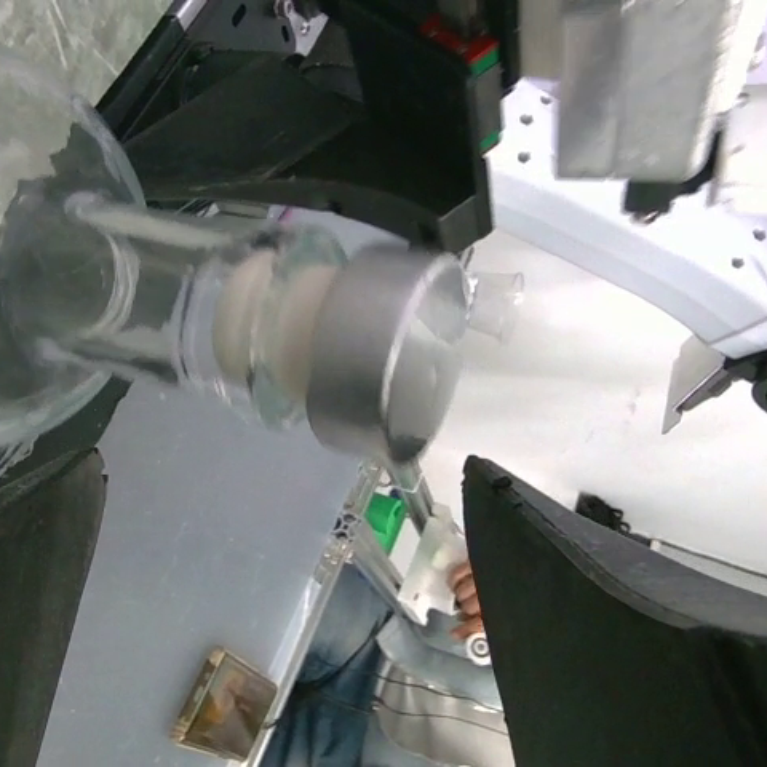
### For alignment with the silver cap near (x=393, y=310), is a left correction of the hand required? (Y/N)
N

